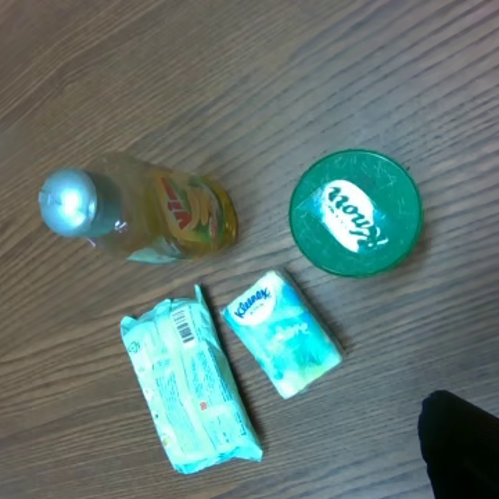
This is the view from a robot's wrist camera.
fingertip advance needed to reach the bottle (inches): 5.7
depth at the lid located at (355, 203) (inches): 8.8
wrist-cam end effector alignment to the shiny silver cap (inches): left by 2.2, then up by 0.4
